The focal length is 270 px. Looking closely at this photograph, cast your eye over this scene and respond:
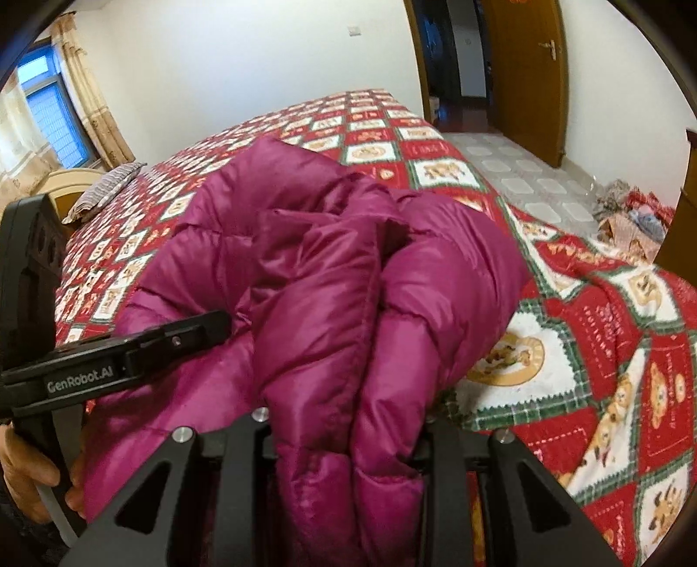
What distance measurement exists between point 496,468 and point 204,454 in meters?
0.084

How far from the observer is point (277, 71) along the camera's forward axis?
4.262 feet

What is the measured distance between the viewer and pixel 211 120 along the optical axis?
58.01 inches

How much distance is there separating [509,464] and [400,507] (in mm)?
33

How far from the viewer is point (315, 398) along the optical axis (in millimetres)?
68

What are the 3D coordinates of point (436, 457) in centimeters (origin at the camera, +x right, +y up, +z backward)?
(2.5, -4.3, -6.0)

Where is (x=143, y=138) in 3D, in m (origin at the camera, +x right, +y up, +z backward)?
(-1.594, 1.261, -1.404)

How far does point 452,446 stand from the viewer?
6.4cm

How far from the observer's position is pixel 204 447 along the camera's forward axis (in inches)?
2.52

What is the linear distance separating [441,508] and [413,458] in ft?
0.076

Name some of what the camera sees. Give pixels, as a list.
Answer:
- wooden door (523, 74)
- tiled floor (535, 174)
- curtained window (48, 109)
- striped pillow (108, 187)
- jacket (331, 278)
- bed cover (588, 331)

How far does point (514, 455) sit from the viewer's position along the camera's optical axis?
0.056 meters

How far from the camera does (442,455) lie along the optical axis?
0.061 meters

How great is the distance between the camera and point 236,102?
1.419 m
